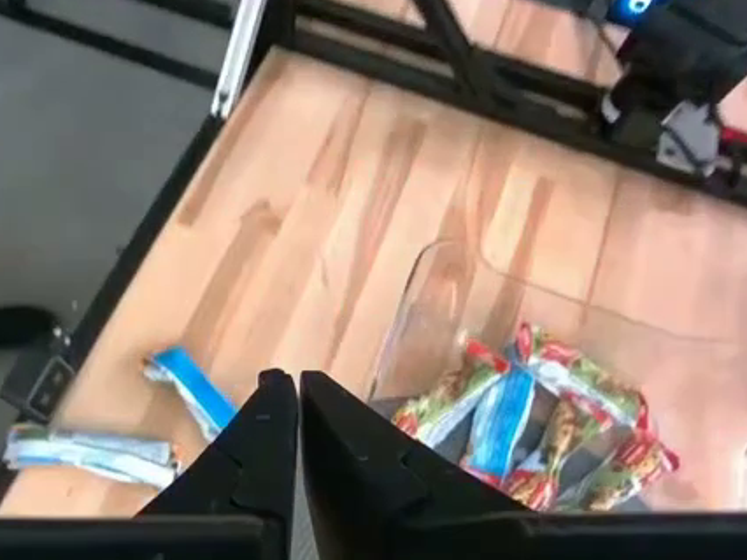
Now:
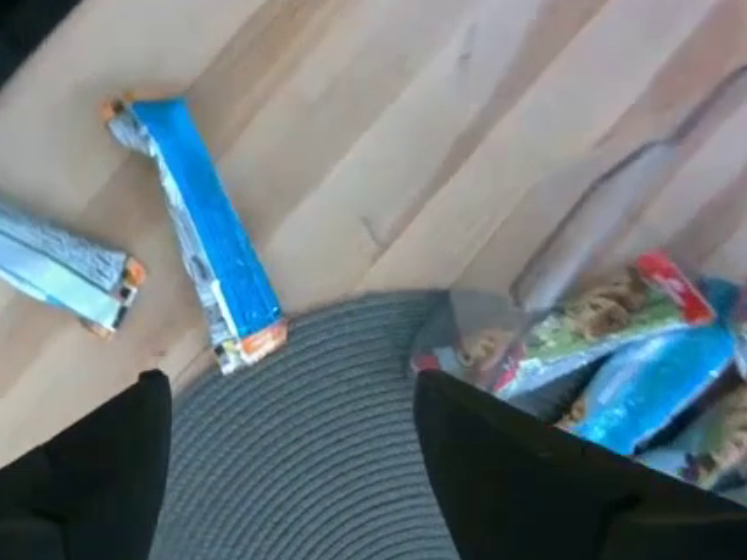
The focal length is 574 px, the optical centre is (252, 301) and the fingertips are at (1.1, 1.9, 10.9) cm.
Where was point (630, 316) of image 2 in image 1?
[467, 381]
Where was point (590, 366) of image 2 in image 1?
[466, 418]
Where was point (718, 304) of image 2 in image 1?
[511, 357]
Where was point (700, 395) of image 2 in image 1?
[534, 412]
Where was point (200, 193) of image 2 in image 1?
[203, 393]
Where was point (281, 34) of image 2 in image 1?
[226, 287]
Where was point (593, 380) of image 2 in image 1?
[472, 425]
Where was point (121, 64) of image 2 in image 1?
[140, 338]
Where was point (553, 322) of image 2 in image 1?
[425, 399]
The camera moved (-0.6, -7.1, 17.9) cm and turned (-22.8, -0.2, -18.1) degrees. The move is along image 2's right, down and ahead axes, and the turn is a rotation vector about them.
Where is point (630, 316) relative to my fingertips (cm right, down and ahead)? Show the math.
Same point in image 1: (467, 381)
Lens distortion: small
With the camera's turn undone = (467, 381) rotated by (22.8, 0.2, 18.1) degrees = (470, 217)
Parallax in x = 470 - 630 = -160 px
Pixels from centre = 470 - 252 = 218 px
Depth = (focal length * move right - pixels from centre * move ahead) / parallax = (574 * (-0.6) - 218 * 17.9) / (-160) = (-344.4 - 3902.2) / (-160) = -4246.6 / (-160) = 26.5 cm
Right of the camera ≈ 17.7 cm
Down from the camera ≈ 0.7 cm
From the fingertips = (right, down, depth) - fingertips = (17.7, 0.7, 26.5) - (1.1, 1.9, 10.9) = (16.6, -1.2, 15.6) cm
Is that point where the fingertips would close? no
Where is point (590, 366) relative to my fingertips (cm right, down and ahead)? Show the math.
Same point in image 1: (466, 418)
Lens distortion: small
With the camera's turn undone = (466, 418) rotated by (22.8, 0.2, 18.1) degrees = (453, 251)
Parallax in x = 453 - 590 = -137 px
Pixels from centre = 453 - 252 = 201 px
Depth = (focal length * move right - pixels from centre * move ahead) / parallax = (574 * (-0.6) - 201 * 17.9) / (-137) = (-344.4 - 3597.9) / (-137) = -3942.3 / (-137) = 28.8 cm
Right of the camera = (x - centre x) * depth / focal length = (590 - 252) * 28.8 / 574 = 17.0 cm
Down from the camera = (y - centre y) * depth / focal length = (366 - 301) * 28.8 / 574 = 3.3 cm
From the fingertips = (right, down, depth) - fingertips = (17.0, 3.3, 28.8) - (1.1, 1.9, 10.9) = (15.9, 1.4, 17.9) cm
Is that point where the fingertips would close? no
